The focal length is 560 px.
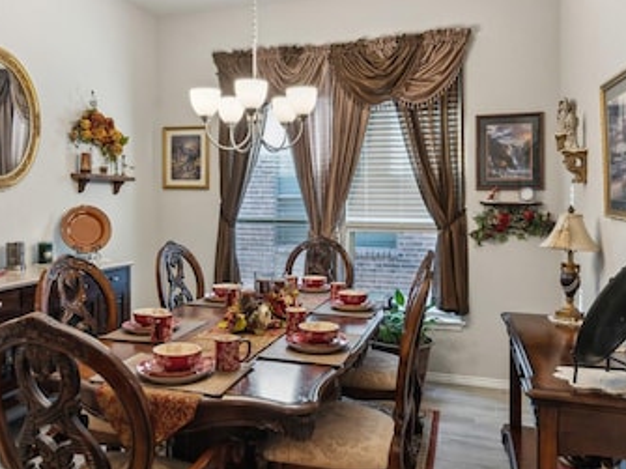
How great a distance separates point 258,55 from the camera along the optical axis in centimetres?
472

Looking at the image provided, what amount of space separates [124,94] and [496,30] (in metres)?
3.02

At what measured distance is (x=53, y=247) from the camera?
148 inches

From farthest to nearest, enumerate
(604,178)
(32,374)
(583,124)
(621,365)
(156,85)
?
(156,85)
(583,124)
(604,178)
(621,365)
(32,374)

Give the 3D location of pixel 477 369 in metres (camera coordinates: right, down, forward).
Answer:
(1.24, 1.01, 4.45)

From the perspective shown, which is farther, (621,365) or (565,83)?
(565,83)

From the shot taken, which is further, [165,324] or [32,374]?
[165,324]

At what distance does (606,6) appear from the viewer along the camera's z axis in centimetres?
284

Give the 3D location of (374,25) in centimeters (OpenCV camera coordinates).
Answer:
(49, -170, 449)

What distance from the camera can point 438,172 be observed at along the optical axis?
4.37m

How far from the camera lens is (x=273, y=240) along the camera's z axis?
4.92 m

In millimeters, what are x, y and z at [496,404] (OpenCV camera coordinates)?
(1249, 1163, 4062)

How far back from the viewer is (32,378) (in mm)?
1463

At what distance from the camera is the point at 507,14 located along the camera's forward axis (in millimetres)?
4230

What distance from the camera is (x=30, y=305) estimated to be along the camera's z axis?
3.06 metres

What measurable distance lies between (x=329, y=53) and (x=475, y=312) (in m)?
2.34

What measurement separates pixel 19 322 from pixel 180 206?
386cm

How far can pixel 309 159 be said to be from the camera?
4.59 meters

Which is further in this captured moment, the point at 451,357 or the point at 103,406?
the point at 451,357

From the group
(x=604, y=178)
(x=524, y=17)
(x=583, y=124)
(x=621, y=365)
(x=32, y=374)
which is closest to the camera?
(x=32, y=374)

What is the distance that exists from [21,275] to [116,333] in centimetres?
98

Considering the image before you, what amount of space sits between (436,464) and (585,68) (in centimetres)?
237

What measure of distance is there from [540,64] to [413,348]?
2.96m
